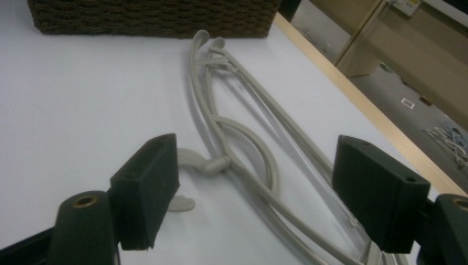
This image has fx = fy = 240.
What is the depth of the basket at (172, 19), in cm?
37.2
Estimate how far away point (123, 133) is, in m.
0.254
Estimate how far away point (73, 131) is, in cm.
23.8
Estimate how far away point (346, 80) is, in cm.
51.5
